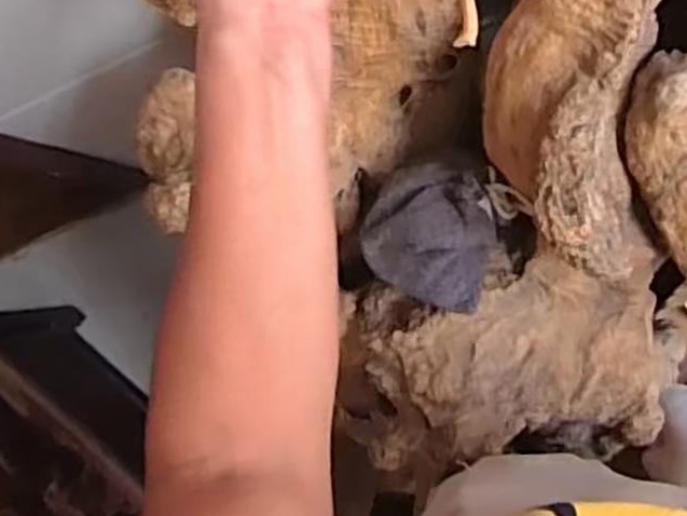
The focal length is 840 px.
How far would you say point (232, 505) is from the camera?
13.44 inches

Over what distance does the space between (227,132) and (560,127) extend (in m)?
0.223

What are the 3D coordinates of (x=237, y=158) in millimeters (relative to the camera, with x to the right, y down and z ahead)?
(-46, -44, 378)

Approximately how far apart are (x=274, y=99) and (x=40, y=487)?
71.3 cm

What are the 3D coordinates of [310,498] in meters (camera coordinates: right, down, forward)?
(-0.014, 0.108, 0.387)

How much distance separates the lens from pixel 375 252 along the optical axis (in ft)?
2.182

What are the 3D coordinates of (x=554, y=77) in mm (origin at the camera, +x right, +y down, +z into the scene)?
(134, -114, 516)

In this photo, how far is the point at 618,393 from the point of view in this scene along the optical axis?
2.308ft

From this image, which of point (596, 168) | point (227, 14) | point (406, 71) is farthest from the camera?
point (406, 71)

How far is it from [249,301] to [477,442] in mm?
367

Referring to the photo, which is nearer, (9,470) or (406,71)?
(406,71)

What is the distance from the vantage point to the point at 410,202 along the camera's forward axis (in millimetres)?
642

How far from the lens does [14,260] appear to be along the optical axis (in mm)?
1454

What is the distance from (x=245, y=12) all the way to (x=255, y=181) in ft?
0.243

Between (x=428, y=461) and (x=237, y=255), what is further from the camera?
(x=428, y=461)

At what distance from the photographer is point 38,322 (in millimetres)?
1260

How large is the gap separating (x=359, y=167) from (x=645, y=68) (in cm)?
25.9

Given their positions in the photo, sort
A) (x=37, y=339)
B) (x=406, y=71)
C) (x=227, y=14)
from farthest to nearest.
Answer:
(x=37, y=339)
(x=406, y=71)
(x=227, y=14)

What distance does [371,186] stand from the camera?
0.704 meters

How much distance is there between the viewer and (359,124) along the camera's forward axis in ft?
2.157

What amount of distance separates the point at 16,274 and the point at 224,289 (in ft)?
3.910

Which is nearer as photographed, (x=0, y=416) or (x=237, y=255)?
(x=237, y=255)

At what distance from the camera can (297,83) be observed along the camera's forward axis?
38.0 centimetres
